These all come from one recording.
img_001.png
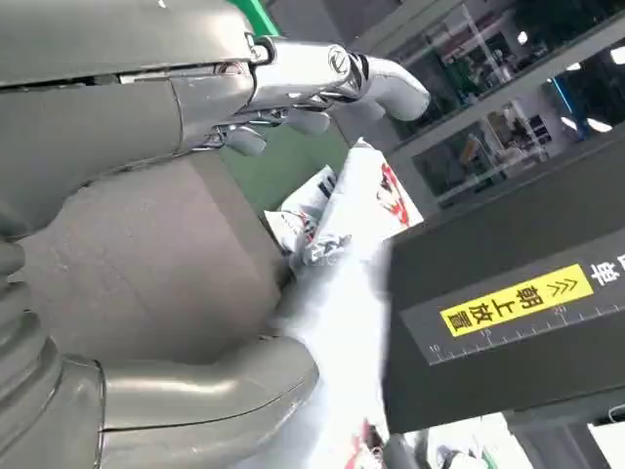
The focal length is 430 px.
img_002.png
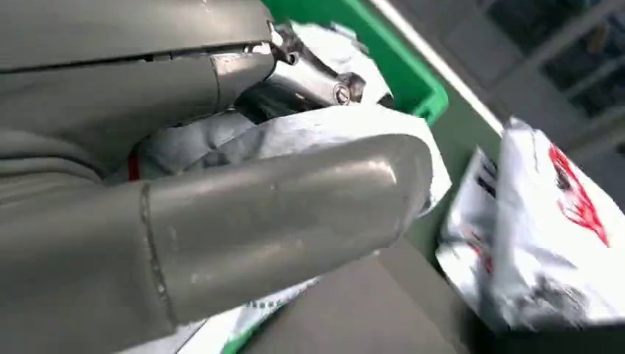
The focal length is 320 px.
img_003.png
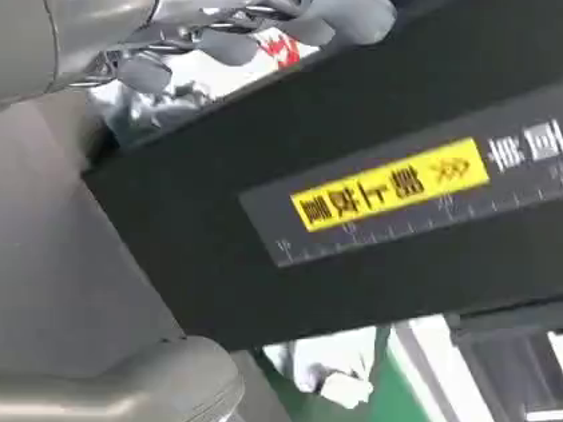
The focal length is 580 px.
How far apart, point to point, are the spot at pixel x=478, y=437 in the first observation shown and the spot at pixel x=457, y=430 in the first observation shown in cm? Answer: 3.2 cm
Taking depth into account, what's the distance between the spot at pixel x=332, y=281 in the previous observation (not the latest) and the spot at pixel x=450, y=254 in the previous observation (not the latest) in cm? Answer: 12.6 cm
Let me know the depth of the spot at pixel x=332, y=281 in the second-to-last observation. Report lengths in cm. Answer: 23.4 cm
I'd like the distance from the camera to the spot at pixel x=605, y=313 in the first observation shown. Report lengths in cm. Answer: 24.3 cm
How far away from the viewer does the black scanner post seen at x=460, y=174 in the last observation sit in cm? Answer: 24.6 cm
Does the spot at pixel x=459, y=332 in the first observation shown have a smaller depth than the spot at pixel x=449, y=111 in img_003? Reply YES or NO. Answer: NO
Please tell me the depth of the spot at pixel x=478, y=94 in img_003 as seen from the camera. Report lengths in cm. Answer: 22.9 cm
